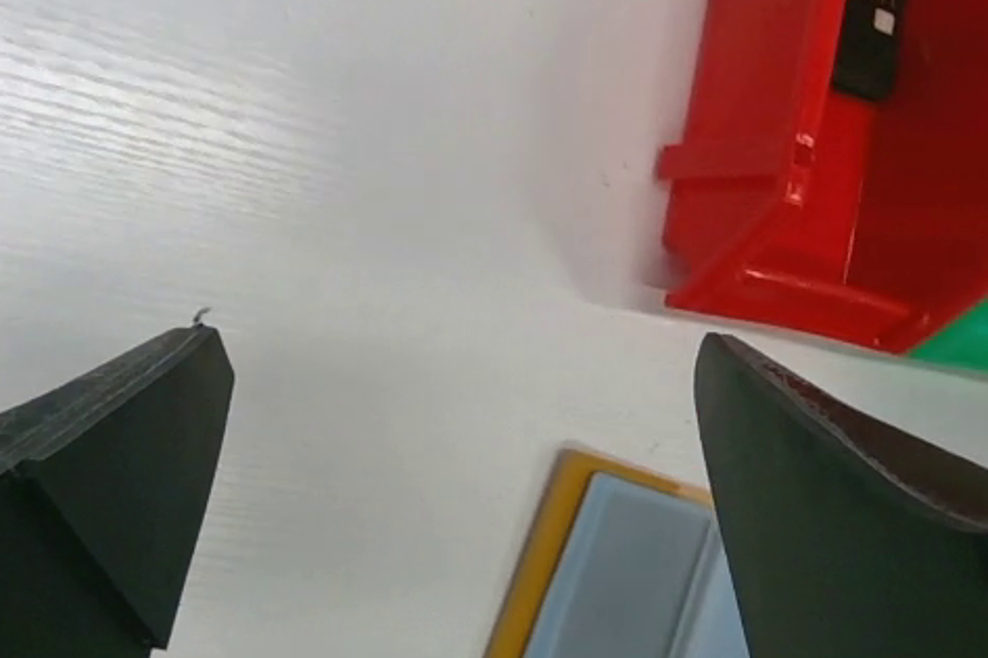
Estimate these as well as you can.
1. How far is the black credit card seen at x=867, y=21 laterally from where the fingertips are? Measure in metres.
0.166 m to the right.
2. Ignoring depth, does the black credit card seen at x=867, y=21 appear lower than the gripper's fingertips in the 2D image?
No.
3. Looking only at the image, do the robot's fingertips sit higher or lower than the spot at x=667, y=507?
Higher.
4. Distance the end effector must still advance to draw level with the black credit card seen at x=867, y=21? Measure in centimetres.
24.1 cm.
